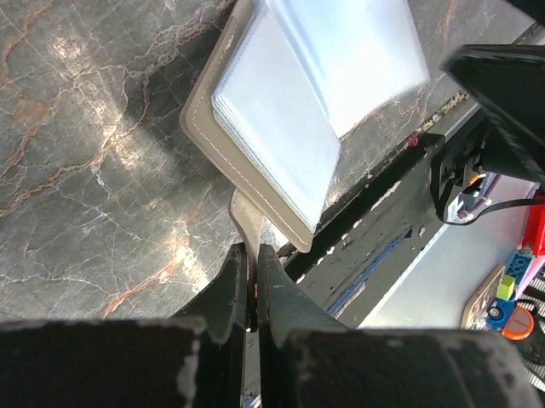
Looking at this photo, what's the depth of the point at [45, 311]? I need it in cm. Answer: 14.3 centimeters
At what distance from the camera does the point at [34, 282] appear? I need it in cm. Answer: 13.6 centimeters
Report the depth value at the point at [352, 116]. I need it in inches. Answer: 8.7 inches
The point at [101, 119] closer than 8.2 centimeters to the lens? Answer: no
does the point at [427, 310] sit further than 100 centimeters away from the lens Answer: no
